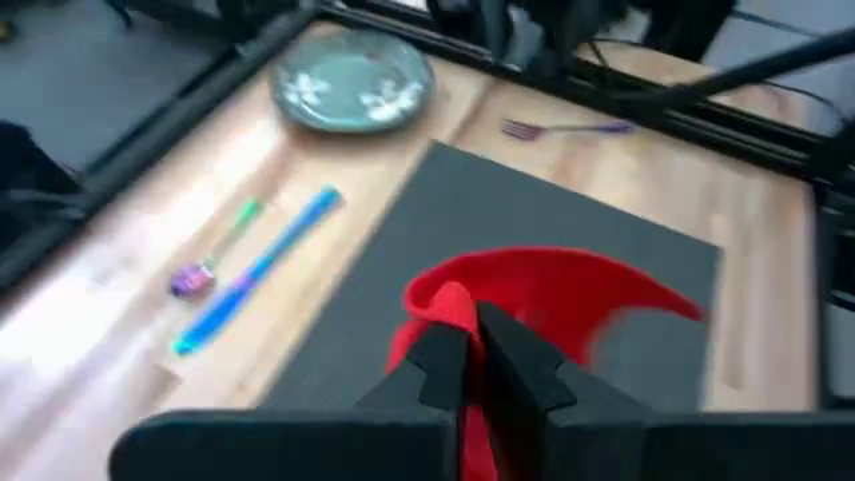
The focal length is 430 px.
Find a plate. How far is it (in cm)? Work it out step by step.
Position in the image: (352, 84)
Opposite edges: (273, 81), (433, 81)
Apparent span = 433 − 273 = 160 px
Real span ≈ 21.4 cm
Depth = focal length × real span ÷ apparent span = 430 × 21.4 ÷ 160 = 57.5 cm
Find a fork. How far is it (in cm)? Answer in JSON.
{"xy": [524, 131], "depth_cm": 57.1}
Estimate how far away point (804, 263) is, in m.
0.48
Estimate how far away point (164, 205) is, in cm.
48.6
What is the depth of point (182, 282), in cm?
42.2
